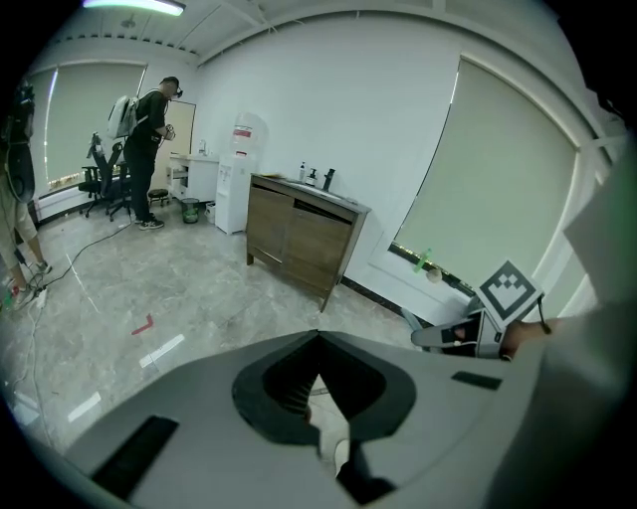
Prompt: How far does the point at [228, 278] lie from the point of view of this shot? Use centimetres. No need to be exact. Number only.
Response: 107

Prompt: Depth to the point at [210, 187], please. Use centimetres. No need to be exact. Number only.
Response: 171

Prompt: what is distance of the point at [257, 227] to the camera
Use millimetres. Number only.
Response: 1067

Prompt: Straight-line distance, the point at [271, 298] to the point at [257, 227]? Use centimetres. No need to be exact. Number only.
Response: 54

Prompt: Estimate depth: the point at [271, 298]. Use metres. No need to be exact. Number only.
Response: 1.06

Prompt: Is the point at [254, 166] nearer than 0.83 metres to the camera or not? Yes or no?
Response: no

